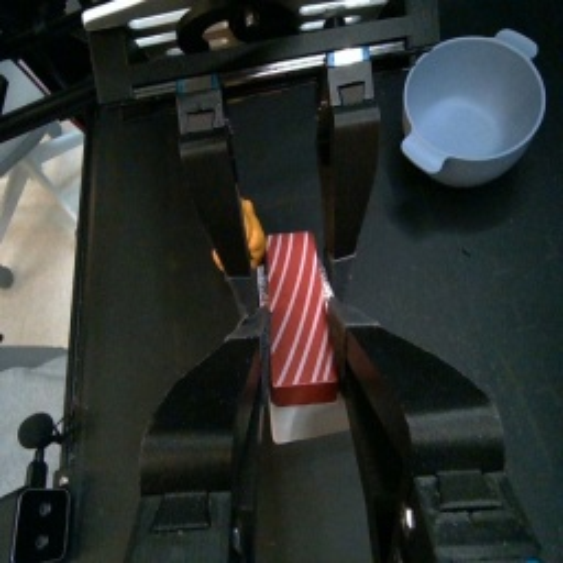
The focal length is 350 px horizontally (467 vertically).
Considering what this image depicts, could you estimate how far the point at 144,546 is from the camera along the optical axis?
65 mm

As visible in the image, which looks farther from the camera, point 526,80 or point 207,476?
point 526,80

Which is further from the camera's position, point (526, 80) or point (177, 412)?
point (526, 80)

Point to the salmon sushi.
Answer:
(300, 311)

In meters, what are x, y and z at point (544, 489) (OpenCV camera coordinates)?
(0.189, 0.114, 0.248)

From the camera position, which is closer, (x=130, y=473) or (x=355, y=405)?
(x=355, y=405)

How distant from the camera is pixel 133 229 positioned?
42.1 cm

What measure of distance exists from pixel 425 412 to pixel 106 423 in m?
0.34

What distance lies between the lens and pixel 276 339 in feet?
0.44

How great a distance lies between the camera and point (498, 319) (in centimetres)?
29.6

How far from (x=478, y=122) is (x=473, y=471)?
373 millimetres

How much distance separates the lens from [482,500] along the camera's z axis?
68 mm

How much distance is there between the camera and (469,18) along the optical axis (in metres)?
0.43

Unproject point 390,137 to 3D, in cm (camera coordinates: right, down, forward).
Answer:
(12.1, -12.1, 38.9)

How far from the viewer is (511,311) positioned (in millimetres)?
297

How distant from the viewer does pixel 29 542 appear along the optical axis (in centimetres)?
27.6

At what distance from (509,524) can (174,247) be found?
0.38 meters

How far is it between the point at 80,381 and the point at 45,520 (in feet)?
0.33
